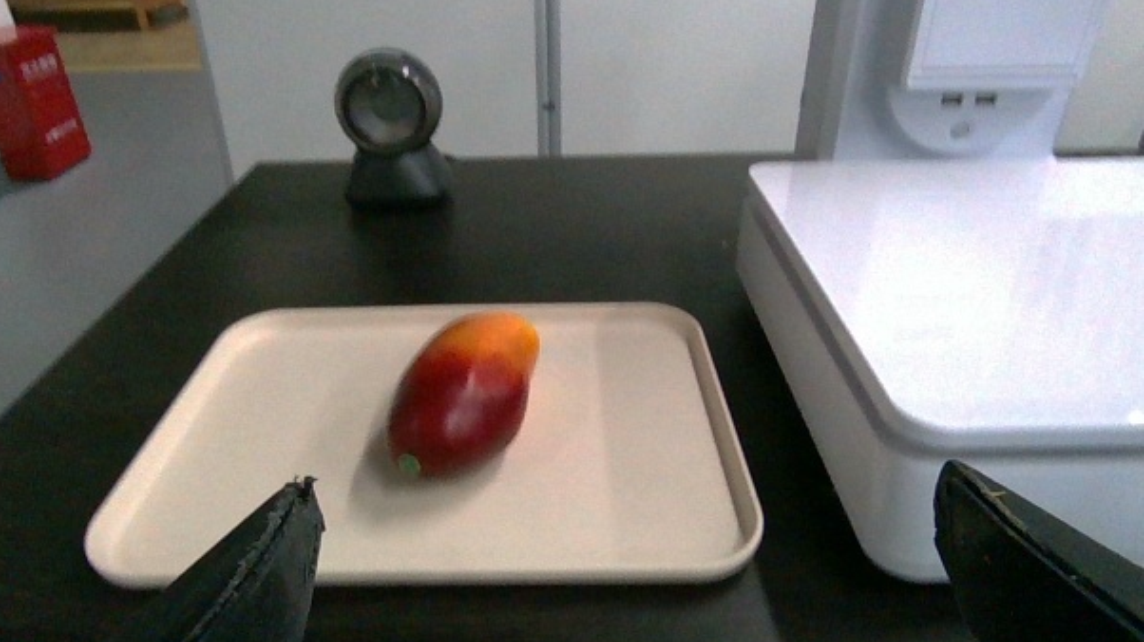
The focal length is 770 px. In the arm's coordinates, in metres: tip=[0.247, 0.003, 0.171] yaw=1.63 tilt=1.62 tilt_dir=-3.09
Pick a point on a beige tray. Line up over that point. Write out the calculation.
Beige tray: at (622, 481)
Where the gripper would land: below the image
Gap right in the image ≈ 0.026 m
Gap up in the image ≈ 0.219 m
Image right, in the arm's axes = (cos(yaw), sin(yaw)) = (cos(1.63), sin(1.63)) = (-0.059, 0.998)
Image up, in the arm's axes = (-sin(yaw), cos(yaw)) = (-0.998, -0.059)
Move = gap right * image right + gap up * image up = 0.026 * (-0.059, 0.998) + 0.219 * (-0.998, -0.059) = (-0.220, 0.013) m
New position = tip + move = (0.247, 0.003) + (-0.220, 0.013) = (0.027, 0.016) m
Length of the move = sqrt((-0.220)^2 + 0.013^2) = 0.220 m
Lined up to begin with (within 0.02 m)? 0.220 >= 0.02, so no
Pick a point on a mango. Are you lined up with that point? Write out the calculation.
Mango: at (457, 413)
Where the gripper would land: below the image
Gap right in the image ≈ -0.053 m
Gap up in the image ≈ 0.217 m
Image right, in the arm's axes = (cos(yaw), sin(yaw)) = (cos(1.63), sin(1.63)) = (-0.059, 0.998)
Image up, in the arm's axes = (-sin(yaw), cos(yaw)) = (-0.998, -0.059)
Move = gap right * image right + gap up * image up = -0.053 * (-0.059, 0.998) + 0.217 * (-0.998, -0.059) = (-0.213, -0.066) m
New position = tip + move = (0.247, 0.003) + (-0.213, -0.066) = (0.034, -0.063) m
Length of the move = sqrt((-0.213)^2 + (-0.066)^2) = 0.223 m
Lined up (within 0.02 m)? 0.223 >= 0.02, so no
